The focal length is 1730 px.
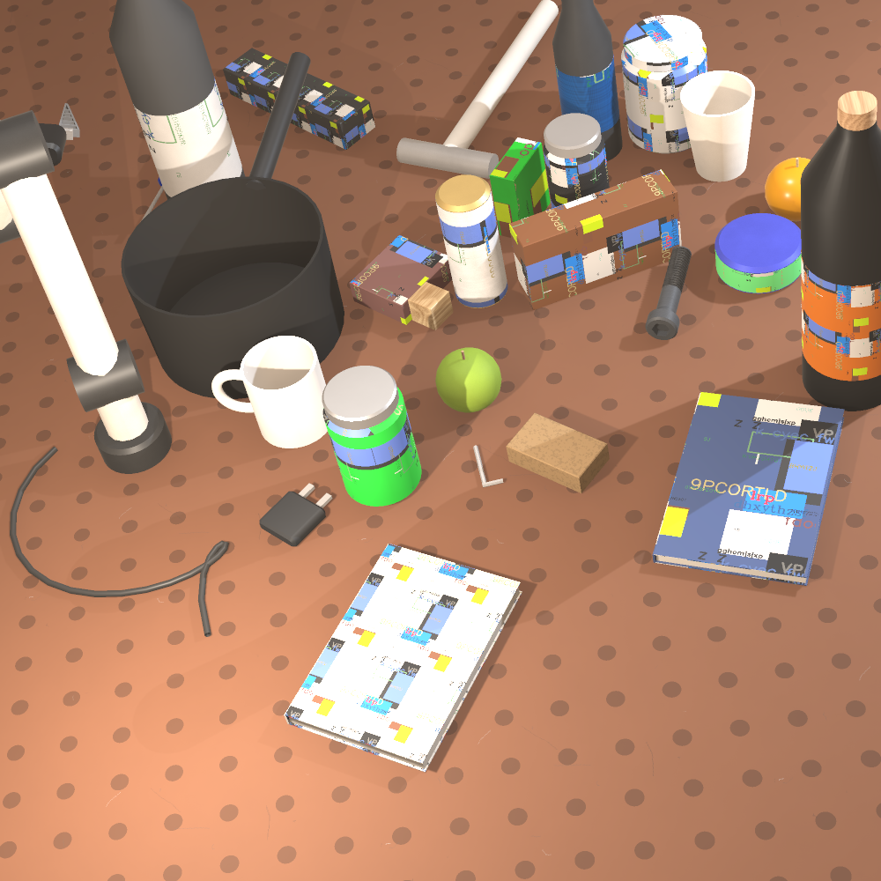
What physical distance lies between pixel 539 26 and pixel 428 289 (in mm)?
443

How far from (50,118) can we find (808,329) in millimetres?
992

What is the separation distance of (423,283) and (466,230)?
0.099 meters

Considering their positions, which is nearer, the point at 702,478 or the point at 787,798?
the point at 787,798

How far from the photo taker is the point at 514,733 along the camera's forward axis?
54.68 inches

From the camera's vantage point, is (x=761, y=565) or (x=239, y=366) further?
(x=239, y=366)

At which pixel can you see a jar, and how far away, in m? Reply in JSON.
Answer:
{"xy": [660, 79], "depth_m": 1.754}

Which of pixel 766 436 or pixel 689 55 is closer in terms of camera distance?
pixel 766 436

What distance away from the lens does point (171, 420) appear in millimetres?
1686

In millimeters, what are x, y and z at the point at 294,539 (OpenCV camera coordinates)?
(-130, 88, 1546)

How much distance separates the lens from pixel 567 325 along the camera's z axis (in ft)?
5.530

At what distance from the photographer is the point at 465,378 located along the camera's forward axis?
1.588 metres

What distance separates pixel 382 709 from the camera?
1407 millimetres

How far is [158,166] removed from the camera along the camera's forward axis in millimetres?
1827

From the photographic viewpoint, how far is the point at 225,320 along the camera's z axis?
160.8 centimetres

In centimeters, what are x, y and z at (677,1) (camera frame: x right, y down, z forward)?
(27.5, -50.9, 200.9)

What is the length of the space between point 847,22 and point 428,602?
889 millimetres

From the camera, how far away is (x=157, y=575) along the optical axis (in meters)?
1.558

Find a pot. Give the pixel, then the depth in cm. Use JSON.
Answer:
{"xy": [235, 265], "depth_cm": 181.4}
